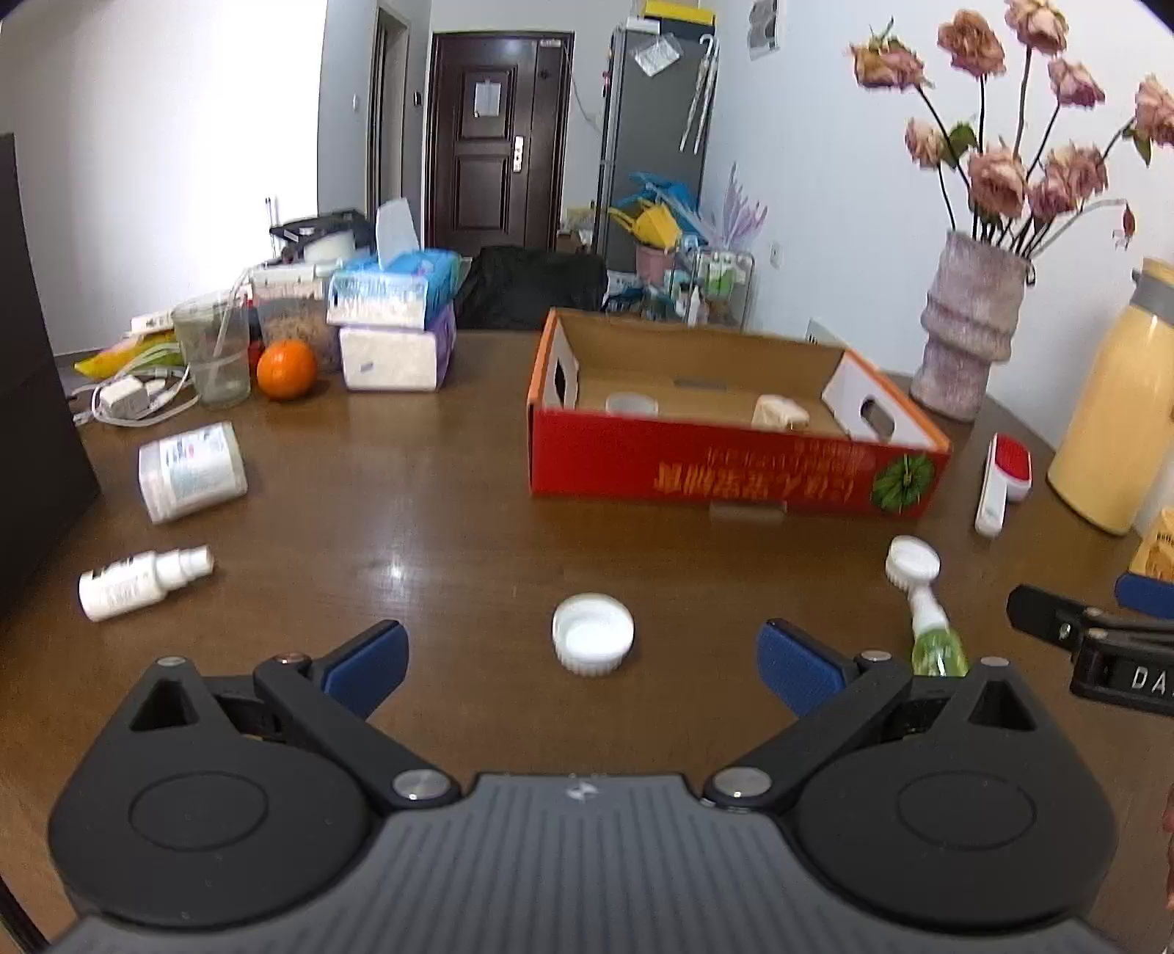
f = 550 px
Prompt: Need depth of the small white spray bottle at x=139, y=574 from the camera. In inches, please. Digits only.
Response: 9.6

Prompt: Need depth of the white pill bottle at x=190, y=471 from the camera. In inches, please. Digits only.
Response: 12.4

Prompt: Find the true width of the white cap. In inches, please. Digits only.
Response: 1.6

